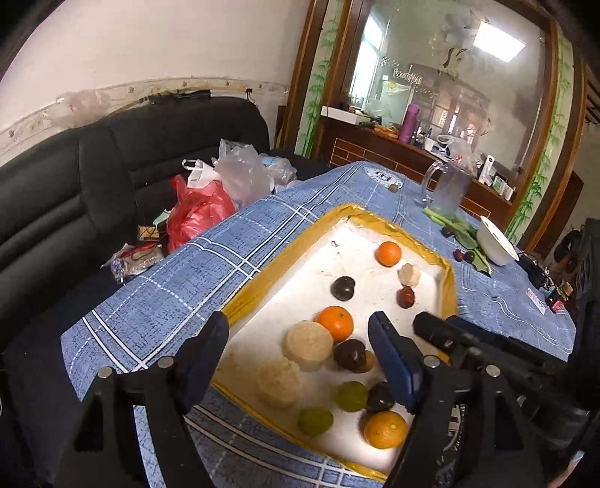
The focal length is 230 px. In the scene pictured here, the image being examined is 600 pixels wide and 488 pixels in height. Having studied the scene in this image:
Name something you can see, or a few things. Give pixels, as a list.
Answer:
- black sofa (94, 180)

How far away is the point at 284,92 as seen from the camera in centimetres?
143.6

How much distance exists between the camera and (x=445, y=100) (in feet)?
2.862

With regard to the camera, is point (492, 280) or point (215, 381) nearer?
point (215, 381)

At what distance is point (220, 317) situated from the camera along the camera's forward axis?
0.325 ft

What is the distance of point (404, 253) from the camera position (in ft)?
1.044

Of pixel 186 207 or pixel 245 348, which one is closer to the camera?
pixel 245 348

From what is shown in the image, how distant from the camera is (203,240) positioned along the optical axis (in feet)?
0.854

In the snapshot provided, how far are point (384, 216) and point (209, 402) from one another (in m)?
0.411

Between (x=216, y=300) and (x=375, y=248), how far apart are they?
0.235 m

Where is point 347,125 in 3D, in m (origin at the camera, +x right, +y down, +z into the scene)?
(0.272, -0.708, 1.127)

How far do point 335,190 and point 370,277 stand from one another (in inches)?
8.96

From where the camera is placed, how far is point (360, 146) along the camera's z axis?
1140mm

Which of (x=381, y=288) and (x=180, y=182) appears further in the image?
(x=180, y=182)

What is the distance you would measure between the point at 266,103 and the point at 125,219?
1250 mm

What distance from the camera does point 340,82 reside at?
1.081 metres

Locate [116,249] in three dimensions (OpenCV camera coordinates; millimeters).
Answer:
(-601, -12, 584)

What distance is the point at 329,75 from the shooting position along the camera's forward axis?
3.381ft
